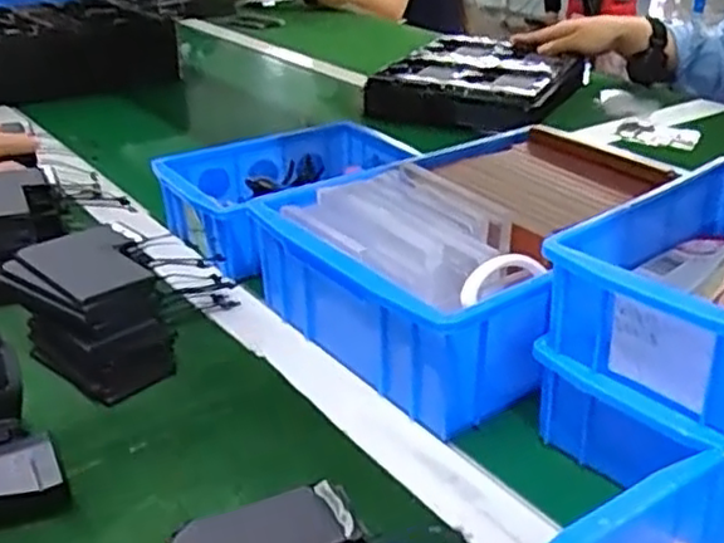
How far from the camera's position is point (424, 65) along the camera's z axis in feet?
3.460

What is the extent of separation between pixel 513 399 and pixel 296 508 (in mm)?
175

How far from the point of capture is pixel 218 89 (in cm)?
131.1

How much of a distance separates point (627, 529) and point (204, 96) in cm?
113.1

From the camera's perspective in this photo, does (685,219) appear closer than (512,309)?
No

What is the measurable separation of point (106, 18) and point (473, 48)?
52.2 cm

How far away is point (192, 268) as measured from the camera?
1.870ft

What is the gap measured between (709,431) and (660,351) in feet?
0.133

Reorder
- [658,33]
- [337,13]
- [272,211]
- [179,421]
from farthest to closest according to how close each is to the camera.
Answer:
[337,13] → [658,33] → [272,211] → [179,421]

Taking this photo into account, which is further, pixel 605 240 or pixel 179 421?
pixel 179 421

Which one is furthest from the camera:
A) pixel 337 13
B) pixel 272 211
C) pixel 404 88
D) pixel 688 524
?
pixel 337 13

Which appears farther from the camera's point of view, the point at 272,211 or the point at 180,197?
the point at 180,197

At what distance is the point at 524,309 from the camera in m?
0.440

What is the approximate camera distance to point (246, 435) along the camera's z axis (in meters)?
0.450

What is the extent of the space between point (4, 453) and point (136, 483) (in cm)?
6.5

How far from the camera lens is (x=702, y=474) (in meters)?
0.326

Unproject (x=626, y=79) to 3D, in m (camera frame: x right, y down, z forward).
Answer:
(0.373, -0.270, 1.115)

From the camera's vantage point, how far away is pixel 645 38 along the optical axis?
43.57 inches

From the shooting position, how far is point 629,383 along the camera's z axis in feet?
1.261

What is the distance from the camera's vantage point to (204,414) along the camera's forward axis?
467 mm

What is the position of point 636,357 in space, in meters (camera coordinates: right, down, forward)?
(0.130, 0.041, 0.377)

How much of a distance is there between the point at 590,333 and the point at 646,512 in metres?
0.101

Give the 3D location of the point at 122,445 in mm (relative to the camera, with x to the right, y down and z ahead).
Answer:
(-128, 94, 444)
